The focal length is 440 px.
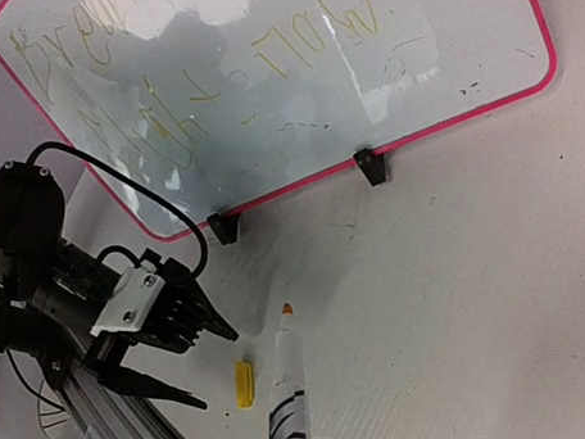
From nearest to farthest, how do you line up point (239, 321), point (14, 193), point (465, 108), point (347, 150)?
point (14, 193) → point (465, 108) → point (347, 150) → point (239, 321)

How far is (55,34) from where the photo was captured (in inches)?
12.73

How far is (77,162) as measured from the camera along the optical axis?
72.6 centimetres

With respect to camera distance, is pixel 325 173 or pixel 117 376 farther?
pixel 325 173

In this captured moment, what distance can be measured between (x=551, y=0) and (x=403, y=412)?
0.376 m

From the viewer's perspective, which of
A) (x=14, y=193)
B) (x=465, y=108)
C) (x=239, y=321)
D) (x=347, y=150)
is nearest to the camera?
(x=14, y=193)

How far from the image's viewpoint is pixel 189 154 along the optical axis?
385mm

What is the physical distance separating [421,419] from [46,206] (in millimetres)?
280

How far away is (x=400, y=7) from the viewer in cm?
27.3

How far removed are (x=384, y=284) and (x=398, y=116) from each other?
129 mm

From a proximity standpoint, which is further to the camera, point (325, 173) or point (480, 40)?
point (325, 173)

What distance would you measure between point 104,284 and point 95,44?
19.9 cm

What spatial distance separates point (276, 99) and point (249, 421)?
0.875ft

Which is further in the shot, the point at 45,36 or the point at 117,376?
the point at 45,36

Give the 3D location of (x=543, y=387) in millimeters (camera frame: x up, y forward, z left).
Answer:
(-105, 237, -160)

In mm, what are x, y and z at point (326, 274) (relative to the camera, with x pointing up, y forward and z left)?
(-45, 362, -28)

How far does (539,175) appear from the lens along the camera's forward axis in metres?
0.288

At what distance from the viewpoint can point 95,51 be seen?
33.1 centimetres

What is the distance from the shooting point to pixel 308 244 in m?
0.382

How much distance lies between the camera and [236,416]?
0.359m

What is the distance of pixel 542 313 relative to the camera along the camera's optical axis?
0.834 ft

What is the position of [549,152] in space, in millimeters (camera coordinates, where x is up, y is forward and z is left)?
(51, 288, -190)

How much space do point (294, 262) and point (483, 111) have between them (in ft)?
0.662
